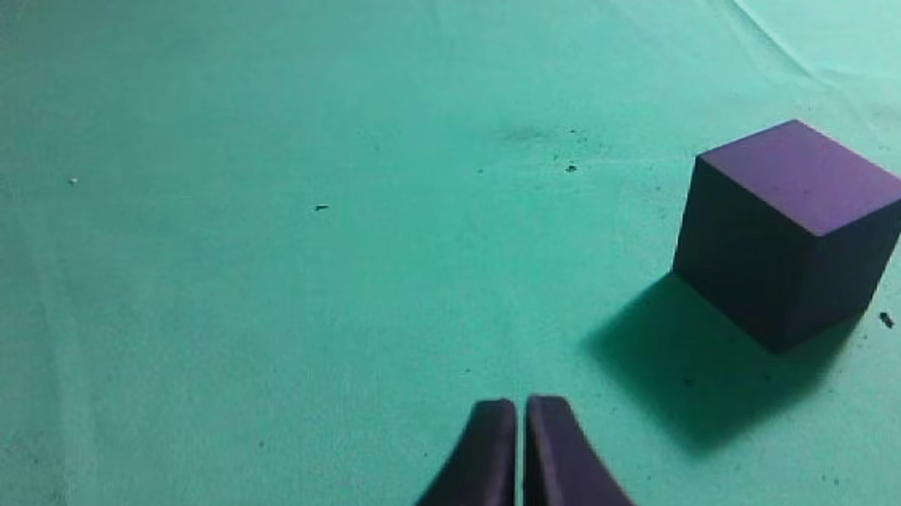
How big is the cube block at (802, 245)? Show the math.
Actual span ~ 8.5 cm
Endpoints: (691, 183), (876, 287)
Apparent span = sqrt((876 - 691)**2 + (287 - 183)**2) = 212 px
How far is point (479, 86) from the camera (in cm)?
47.4
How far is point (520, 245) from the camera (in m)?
0.36
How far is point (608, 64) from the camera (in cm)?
49.9
